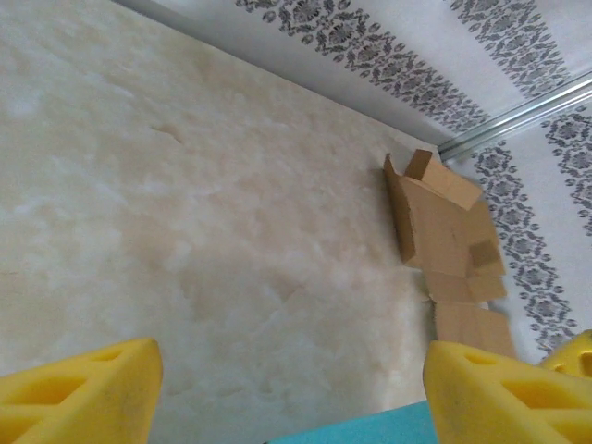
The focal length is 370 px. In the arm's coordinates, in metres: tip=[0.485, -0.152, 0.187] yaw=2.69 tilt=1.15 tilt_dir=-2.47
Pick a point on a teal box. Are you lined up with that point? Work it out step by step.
Teal box: pixel (408, 425)
Spot straight below the gripper: (80, 391)
Error right in the image ≈ 0.115 m
Error up in the image ≈ -0.014 m
Image right, in the arm's axes = (cos(yaw), sin(yaw)) = (cos(2.69), sin(2.69)) = (-0.900, 0.436)
Image up, in the arm's axes = (-sin(yaw), cos(yaw)) = (-0.436, -0.900)
Move = error right * image right + error up * image up = 0.115 * (-0.900, 0.436) + (-0.014) * (-0.436, -0.900) = (-0.097, 0.063) m
New position = tip + move = (0.485, -0.152) + (-0.097, 0.063) = (0.388, -0.089) m
Distance to move = sqrt((-0.097)^2 + 0.063^2) = 0.116 m
Lined up (within 0.02 m)? 0.116 >= 0.02, so no
